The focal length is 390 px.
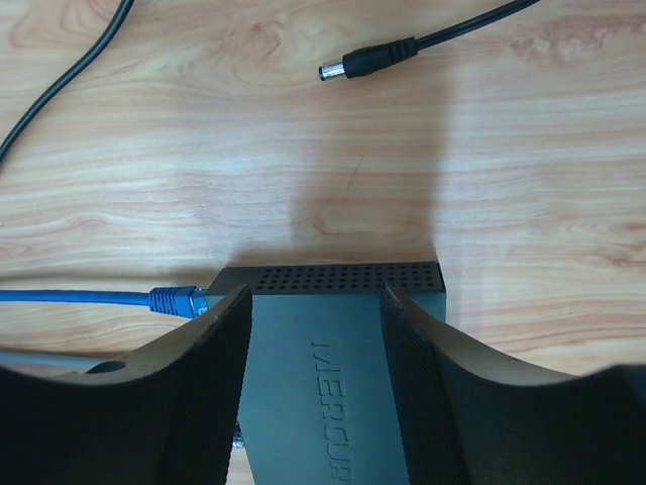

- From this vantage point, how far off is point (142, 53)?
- approx. 0.150 meters
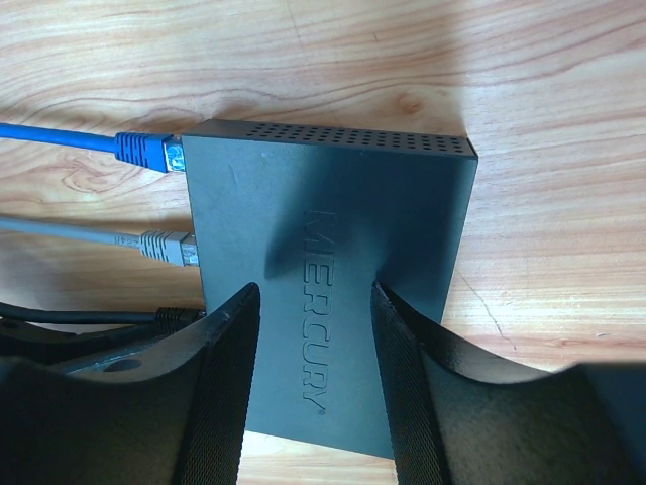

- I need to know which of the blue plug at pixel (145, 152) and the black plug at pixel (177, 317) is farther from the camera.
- the black plug
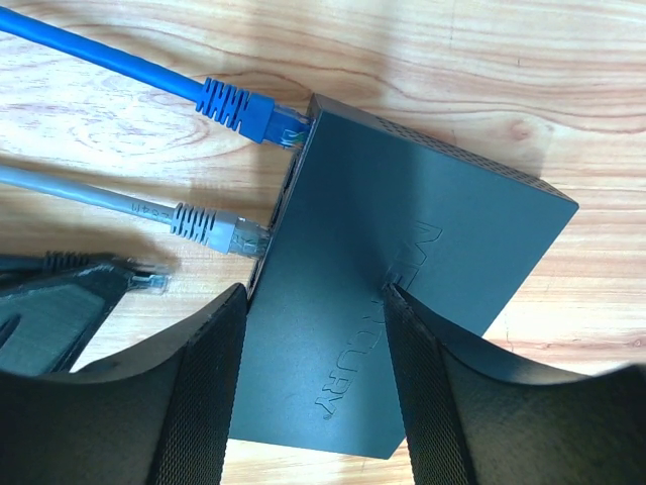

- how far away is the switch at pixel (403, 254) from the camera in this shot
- approx. 0.140 meters
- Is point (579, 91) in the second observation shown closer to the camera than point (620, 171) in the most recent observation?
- yes
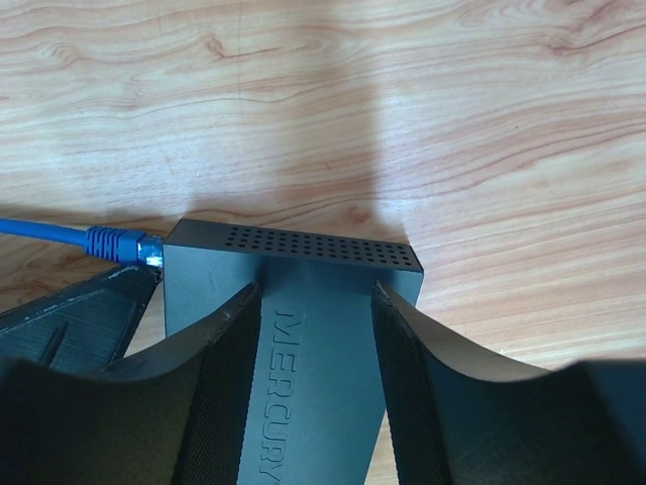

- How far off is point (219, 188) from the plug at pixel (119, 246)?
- approx. 0.045 meters
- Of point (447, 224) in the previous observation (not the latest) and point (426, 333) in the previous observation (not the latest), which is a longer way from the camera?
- point (447, 224) in the previous observation (not the latest)
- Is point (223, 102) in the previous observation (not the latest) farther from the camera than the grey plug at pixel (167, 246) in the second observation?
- no
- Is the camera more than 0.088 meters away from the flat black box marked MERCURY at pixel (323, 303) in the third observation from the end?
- yes
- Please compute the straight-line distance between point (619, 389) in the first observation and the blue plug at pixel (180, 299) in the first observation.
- approx. 0.169 meters
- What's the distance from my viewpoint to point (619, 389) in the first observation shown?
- approx. 0.036 meters
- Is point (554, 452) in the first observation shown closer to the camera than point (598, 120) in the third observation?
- yes
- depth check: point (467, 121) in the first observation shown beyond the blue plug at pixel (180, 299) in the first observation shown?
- no
